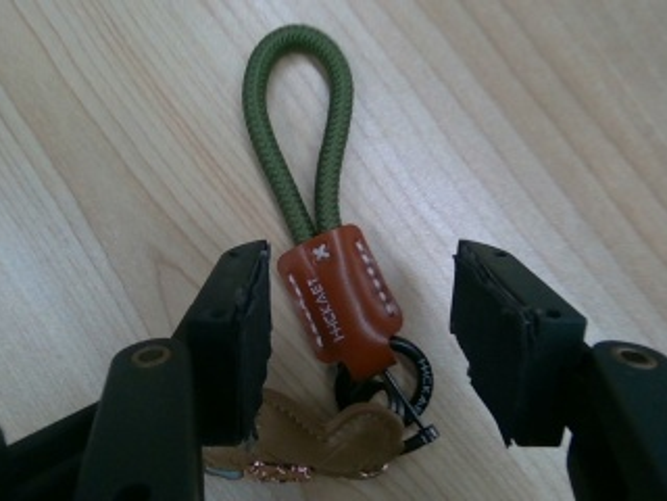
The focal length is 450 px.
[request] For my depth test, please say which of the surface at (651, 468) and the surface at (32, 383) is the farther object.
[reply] The farther one is the surface at (32, 383).
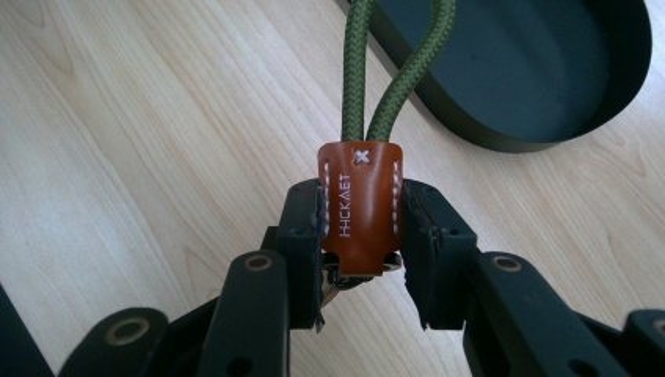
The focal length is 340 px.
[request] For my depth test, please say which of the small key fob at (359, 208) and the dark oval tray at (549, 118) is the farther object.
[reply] The farther one is the dark oval tray.
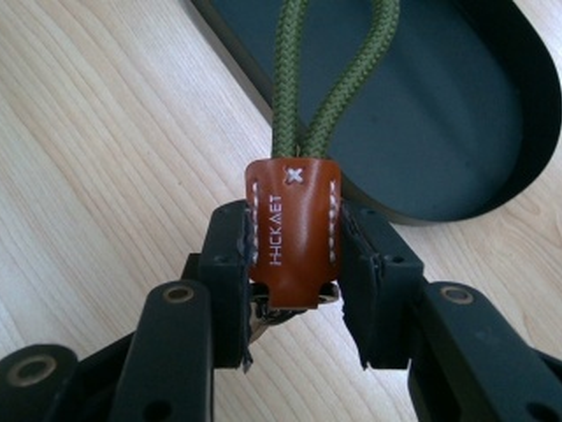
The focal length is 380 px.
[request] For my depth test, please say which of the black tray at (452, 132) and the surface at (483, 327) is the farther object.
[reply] The farther one is the black tray at (452, 132).
